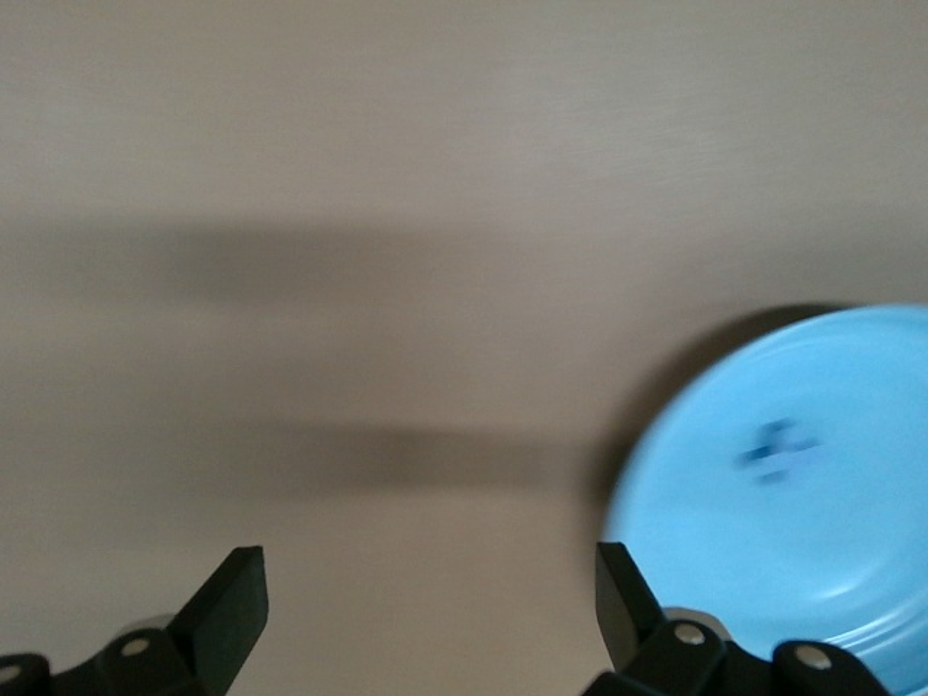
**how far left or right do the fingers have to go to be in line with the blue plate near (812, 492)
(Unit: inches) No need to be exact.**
Right 7in.

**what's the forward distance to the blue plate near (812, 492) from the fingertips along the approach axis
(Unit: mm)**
87mm.

